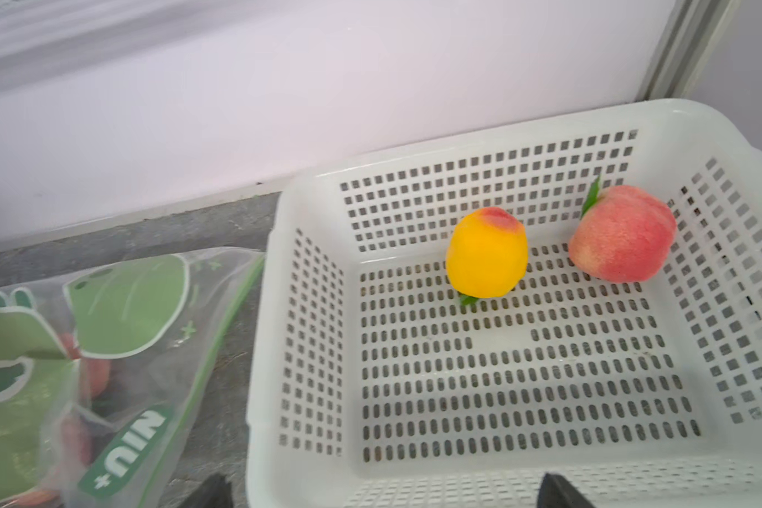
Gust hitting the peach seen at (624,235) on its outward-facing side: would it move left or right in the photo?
left
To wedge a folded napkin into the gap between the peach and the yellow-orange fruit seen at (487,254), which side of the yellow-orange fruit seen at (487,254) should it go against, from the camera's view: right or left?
right
